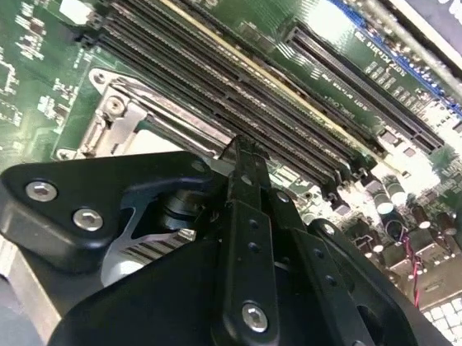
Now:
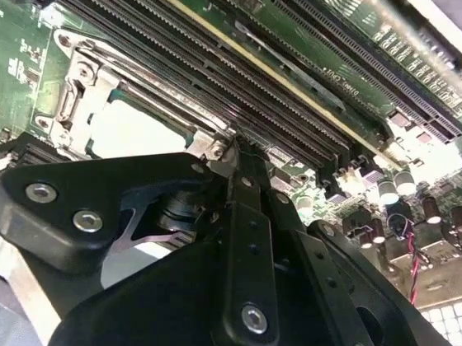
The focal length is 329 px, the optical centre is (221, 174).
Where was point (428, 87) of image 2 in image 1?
[410, 109]
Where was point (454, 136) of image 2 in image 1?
[435, 147]
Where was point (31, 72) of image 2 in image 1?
[60, 108]
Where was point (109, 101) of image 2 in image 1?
[135, 132]
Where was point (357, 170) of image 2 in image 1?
[358, 181]
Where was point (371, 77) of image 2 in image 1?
[365, 100]
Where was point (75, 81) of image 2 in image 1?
[104, 115]
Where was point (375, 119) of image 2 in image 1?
[369, 138]
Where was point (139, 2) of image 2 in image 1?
[170, 45]
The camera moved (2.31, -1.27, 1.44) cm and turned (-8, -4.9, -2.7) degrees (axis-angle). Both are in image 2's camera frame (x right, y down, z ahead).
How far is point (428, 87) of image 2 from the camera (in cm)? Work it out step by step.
Same point in image 1: (410, 109)
Lens distortion: small
With the camera's turn undone = (410, 109) rotated by (8, 4.9, 2.7) degrees = (462, 65)
Shift in x = 462 - 428 = 34 px
Pixels from centre = 462 - 221 = 241 px
Depth = (focal length * move right - pixels from centre * move ahead) / shift = (329 * 2.31 - 241 * 1.44) / 34 = (759.99 - 347.04) / 34 = 412.95 / 34 = 12.1 cm
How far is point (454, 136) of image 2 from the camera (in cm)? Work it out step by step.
Same point in image 1: (435, 147)
Lens distortion: small
With the camera's turn undone = (435, 147) rotated by (8, 4.9, 2.7) degrees = (485, 108)
Shift in x = 485 - 454 = 31 px
Pixels from centre = 485 - 221 = 264 px
Depth = (focal length * move right - pixels from centre * move ahead) / shift = (329 * 2.31 - 264 * 1.44) / 31 = (759.99 - 380.16) / 31 = 379.83 / 31 = 12.3 cm
